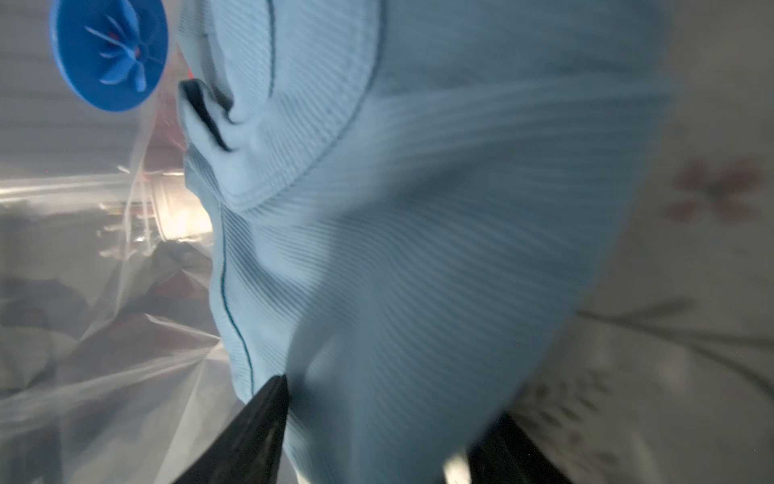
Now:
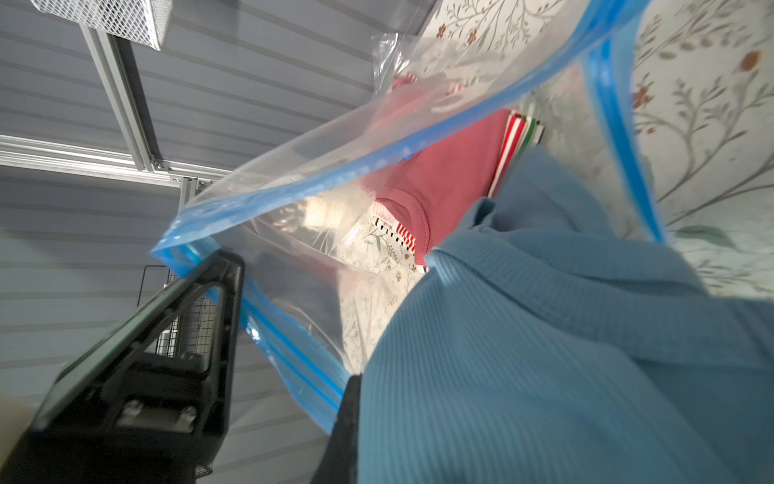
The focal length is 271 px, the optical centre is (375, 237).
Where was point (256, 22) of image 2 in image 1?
out of view
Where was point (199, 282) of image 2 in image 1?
moved
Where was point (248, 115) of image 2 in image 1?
out of view
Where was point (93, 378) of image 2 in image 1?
moved
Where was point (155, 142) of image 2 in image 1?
out of view
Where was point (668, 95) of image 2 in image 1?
out of view
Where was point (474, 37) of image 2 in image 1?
out of view
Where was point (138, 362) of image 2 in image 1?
moved
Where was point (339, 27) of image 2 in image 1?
out of view
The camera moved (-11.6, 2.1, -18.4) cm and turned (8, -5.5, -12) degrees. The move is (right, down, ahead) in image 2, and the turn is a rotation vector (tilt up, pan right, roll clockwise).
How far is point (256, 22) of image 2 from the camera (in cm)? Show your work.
In image 1: out of view, so can't triangulate
Depth ≈ 43.0 cm
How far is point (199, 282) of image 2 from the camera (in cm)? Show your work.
In image 1: it moved, so can't triangulate
Depth ≈ 11.5 cm
